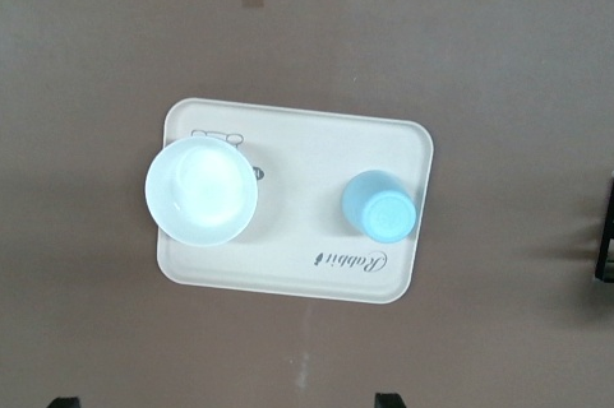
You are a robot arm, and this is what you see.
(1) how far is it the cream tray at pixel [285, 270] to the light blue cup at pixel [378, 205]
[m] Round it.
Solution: 0.16 m
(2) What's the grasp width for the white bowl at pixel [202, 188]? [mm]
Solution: 120 mm
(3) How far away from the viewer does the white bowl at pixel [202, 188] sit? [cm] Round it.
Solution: 56 cm
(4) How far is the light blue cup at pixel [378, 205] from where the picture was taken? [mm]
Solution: 489 mm
